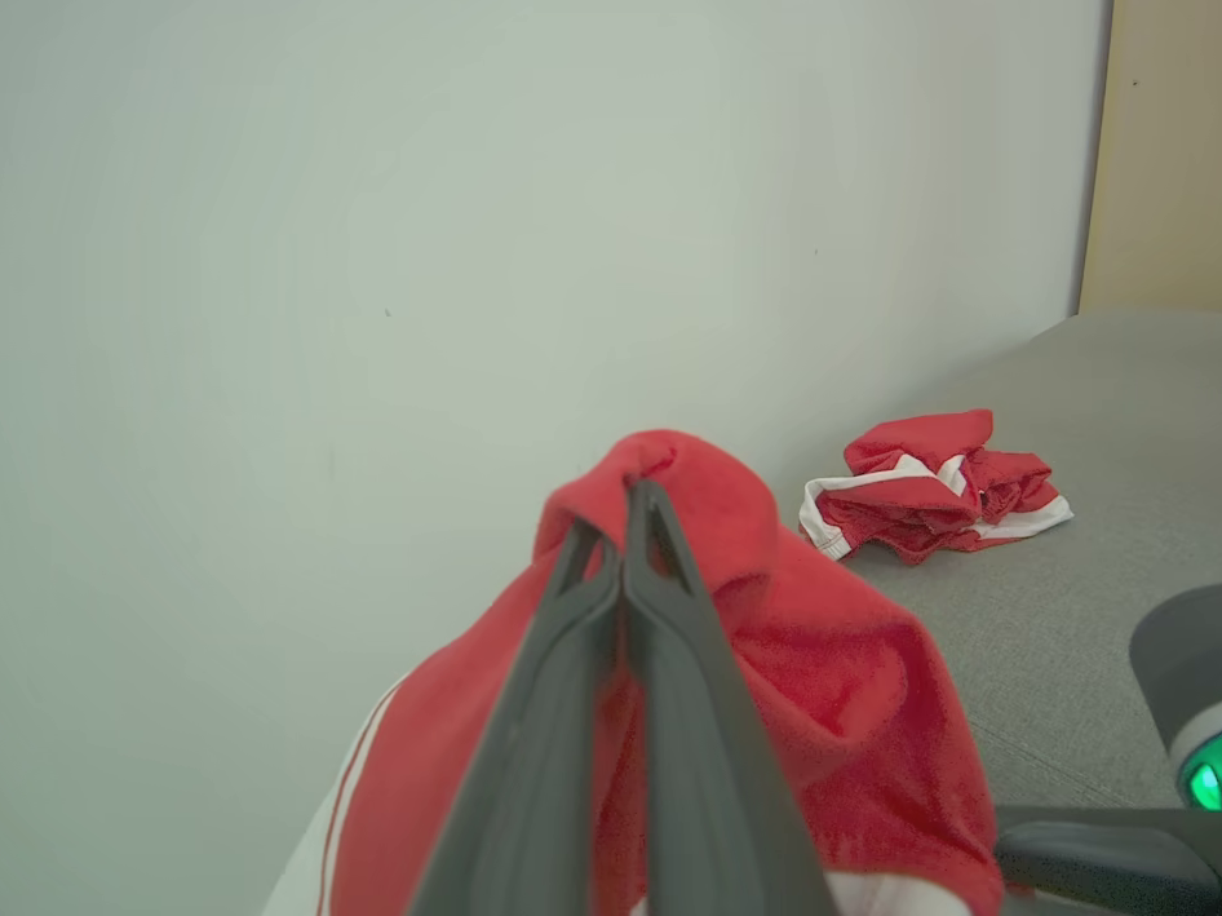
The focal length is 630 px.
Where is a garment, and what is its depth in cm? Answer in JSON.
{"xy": [934, 494], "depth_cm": 47.1}
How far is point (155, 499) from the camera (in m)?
0.458
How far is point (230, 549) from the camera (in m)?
0.498
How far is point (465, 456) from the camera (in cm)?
60.3
